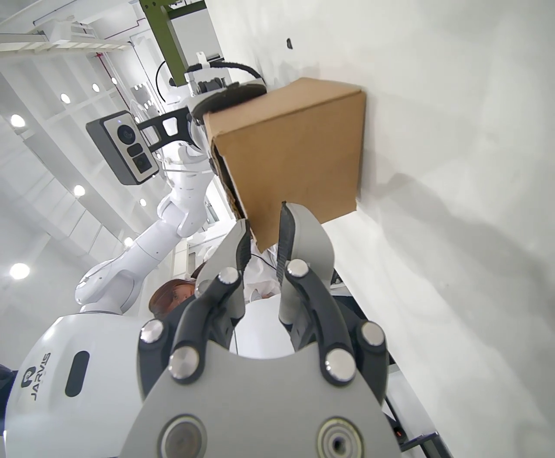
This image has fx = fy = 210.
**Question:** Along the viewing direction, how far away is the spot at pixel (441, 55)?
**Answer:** It's 0.055 metres away.

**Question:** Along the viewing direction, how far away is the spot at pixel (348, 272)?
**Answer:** It's 0.250 metres away.

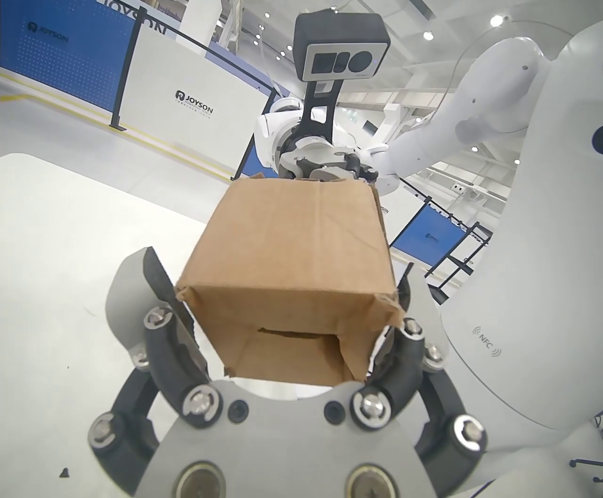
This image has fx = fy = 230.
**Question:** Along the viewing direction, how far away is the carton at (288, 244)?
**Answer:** It's 0.083 metres away.

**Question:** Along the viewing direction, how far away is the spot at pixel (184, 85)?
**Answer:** It's 2.284 metres away.

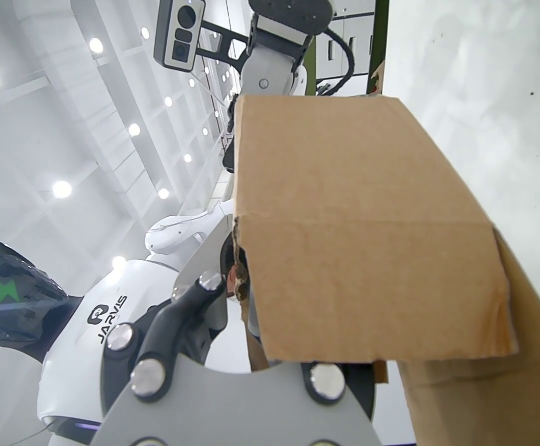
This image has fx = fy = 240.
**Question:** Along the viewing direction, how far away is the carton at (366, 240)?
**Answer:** It's 0.070 metres away.

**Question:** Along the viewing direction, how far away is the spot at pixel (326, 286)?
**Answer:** It's 0.065 metres away.

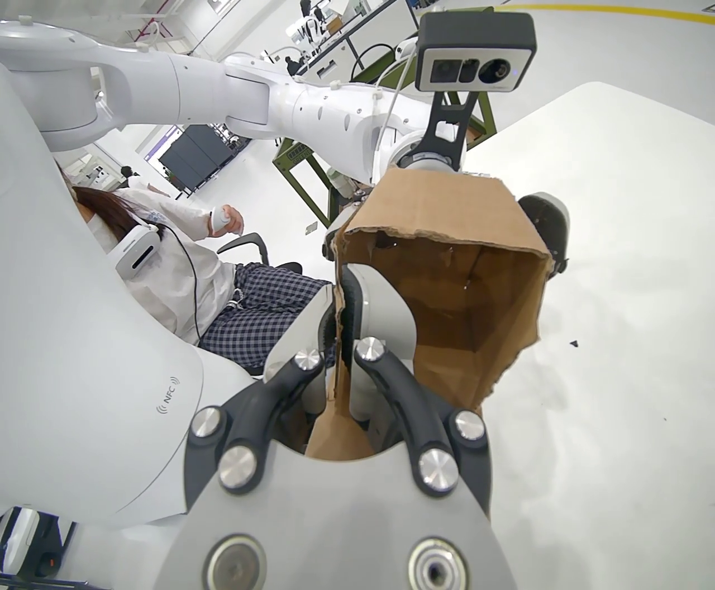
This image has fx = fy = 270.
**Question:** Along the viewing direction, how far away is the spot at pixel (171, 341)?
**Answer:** It's 0.309 metres away.

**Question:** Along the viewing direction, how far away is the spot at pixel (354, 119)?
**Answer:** It's 0.305 metres away.

